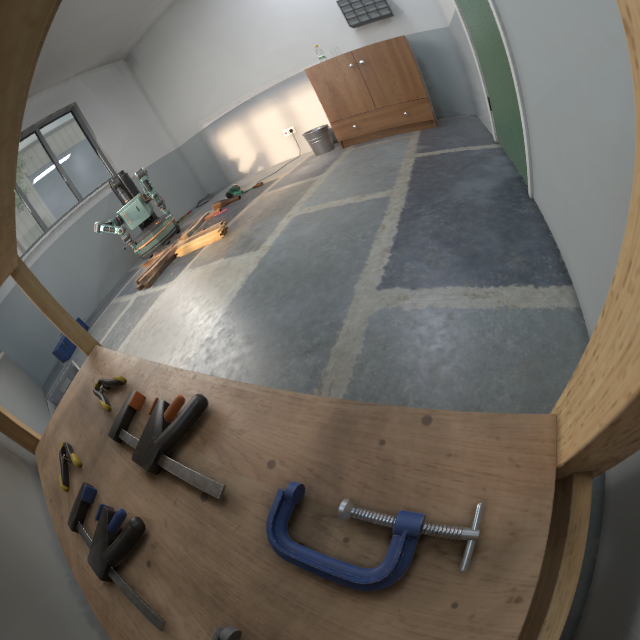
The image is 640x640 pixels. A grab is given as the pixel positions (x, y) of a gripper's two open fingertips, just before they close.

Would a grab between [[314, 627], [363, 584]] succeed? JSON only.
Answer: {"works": false, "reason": "finger_hits_object"}

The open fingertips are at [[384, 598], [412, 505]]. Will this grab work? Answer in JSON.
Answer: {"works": true}

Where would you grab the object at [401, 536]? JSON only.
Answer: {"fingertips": [[348, 597], [360, 553]]}

